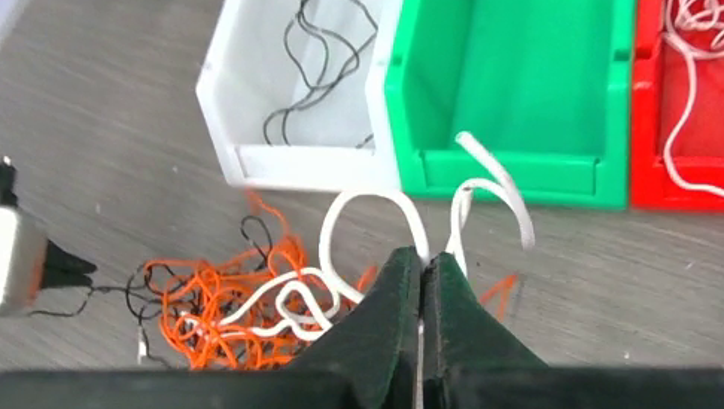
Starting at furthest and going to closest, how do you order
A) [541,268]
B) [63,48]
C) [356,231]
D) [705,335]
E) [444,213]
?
1. [63,48]
2. [356,231]
3. [444,213]
4. [541,268]
5. [705,335]

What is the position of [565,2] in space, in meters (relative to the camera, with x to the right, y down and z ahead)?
(0.127, -0.126, 0.387)

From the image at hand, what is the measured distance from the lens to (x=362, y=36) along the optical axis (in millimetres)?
442

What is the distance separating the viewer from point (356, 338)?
9.3 cm

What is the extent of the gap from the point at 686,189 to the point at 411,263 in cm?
20.8

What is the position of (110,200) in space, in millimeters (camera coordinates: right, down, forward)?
(-182, -4, 496)

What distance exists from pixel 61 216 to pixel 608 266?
0.40m

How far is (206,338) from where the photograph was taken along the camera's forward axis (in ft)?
1.34

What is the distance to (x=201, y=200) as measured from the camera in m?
0.46

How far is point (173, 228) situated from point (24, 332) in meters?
0.14

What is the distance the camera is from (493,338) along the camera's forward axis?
91mm

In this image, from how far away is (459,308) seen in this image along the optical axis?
0.340ft

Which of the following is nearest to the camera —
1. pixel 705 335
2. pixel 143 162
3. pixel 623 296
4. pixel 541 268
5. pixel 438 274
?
pixel 438 274

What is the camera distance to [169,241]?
1.507 feet

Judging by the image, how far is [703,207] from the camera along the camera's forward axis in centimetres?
28.7

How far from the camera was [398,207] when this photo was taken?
0.39 meters

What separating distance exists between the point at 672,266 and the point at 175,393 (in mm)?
327

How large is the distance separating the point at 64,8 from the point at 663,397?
663 millimetres

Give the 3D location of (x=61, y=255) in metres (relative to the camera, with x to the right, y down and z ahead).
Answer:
(-0.168, 0.028, 0.385)

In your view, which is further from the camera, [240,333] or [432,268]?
[240,333]

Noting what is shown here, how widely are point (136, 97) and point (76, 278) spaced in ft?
0.59

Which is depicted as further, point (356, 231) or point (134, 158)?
point (134, 158)

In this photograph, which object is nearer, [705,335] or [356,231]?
[705,335]
